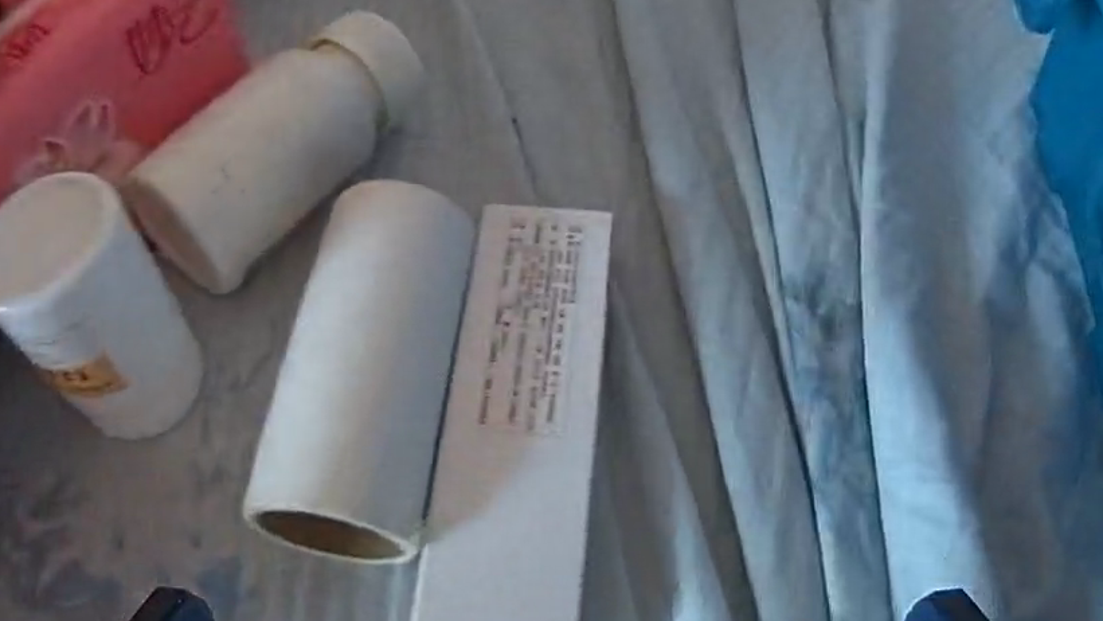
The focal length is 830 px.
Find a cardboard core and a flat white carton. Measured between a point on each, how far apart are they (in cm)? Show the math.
Cardboard core: pixel (363, 364), depth ≈ 21.2 cm
Flat white carton: pixel (517, 432), depth ≈ 22.1 cm
Difference across the image ≈ 4.4 cm
Depth difference = 22.1 − 21.2 = 0.9 cm
Distance = √(difference across the image² + depth difference²) = √(4.4² + 0.9²) = 4.5 cm
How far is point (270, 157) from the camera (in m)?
0.243
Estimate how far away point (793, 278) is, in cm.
26.2
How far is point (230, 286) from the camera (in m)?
0.249
